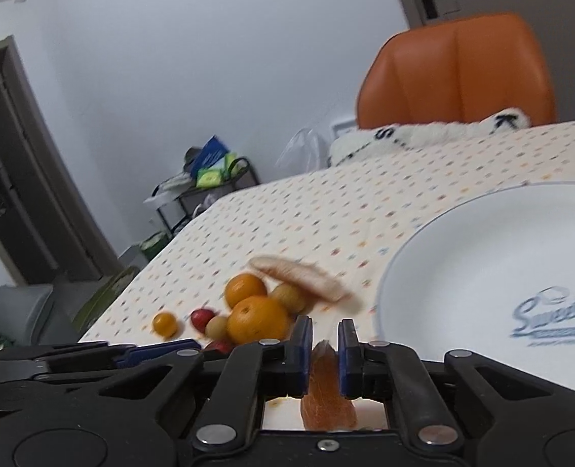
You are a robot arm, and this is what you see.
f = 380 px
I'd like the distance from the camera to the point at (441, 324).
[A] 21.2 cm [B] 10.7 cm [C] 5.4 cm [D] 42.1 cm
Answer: A
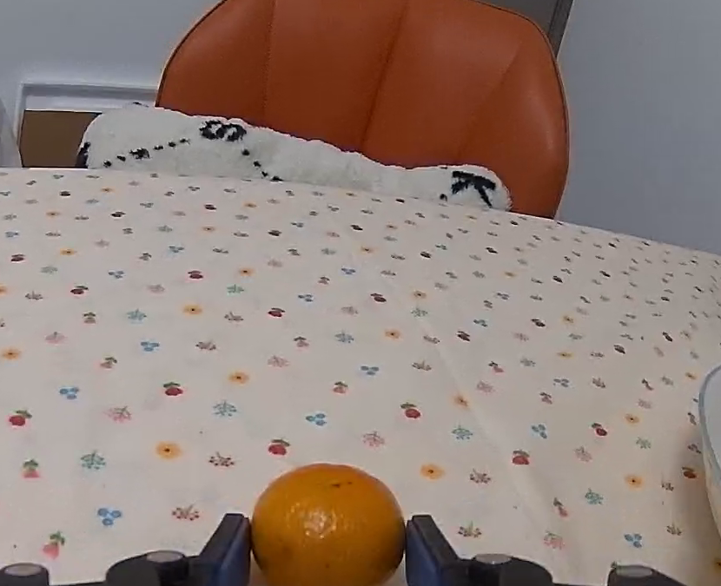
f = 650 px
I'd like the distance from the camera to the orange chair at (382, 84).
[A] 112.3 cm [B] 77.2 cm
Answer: B
